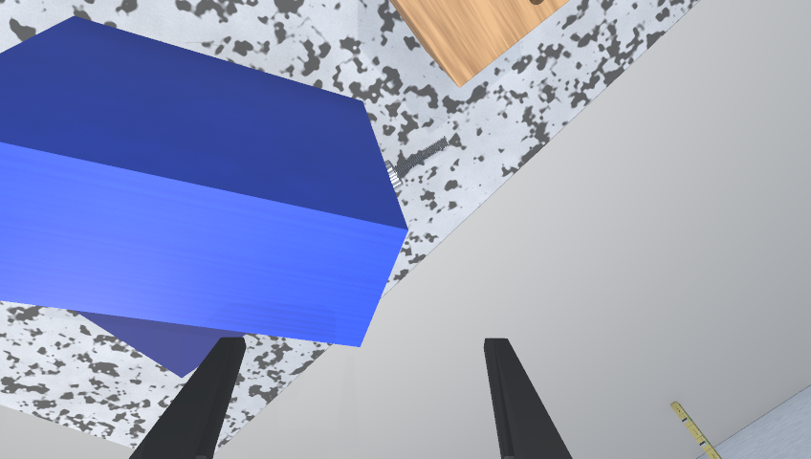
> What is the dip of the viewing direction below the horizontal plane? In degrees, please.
56
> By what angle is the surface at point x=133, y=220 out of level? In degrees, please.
0
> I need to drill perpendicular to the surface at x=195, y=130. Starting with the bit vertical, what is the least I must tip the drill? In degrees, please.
90
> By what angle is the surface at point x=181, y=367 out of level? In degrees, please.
0
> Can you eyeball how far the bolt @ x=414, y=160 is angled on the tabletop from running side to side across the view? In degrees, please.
30
